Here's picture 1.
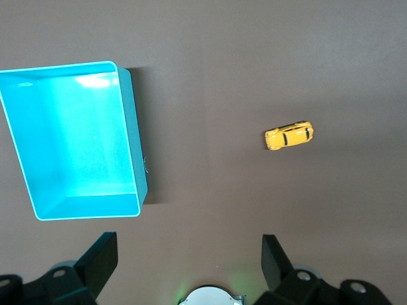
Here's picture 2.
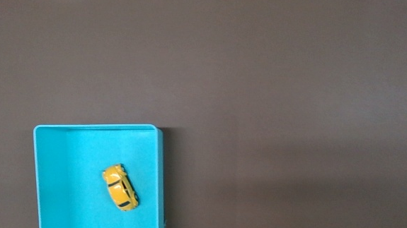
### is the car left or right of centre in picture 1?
right

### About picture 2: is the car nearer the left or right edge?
left

